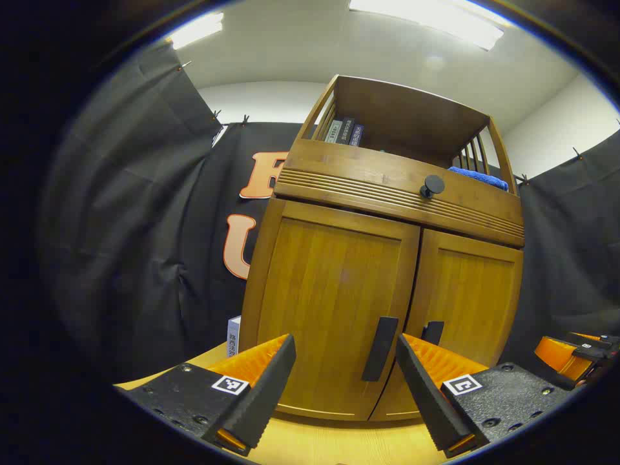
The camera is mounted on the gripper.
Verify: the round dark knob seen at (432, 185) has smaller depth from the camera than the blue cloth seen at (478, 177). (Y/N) Y
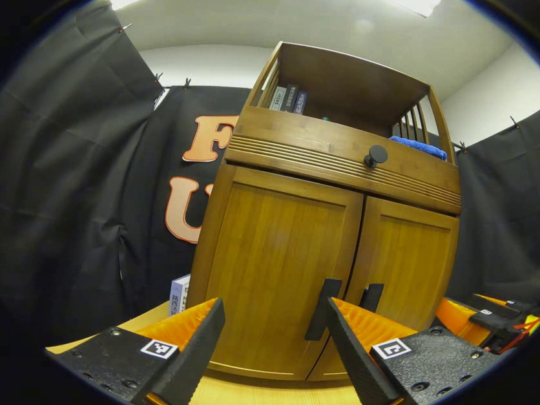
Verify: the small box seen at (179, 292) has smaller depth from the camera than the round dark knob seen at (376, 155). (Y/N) N
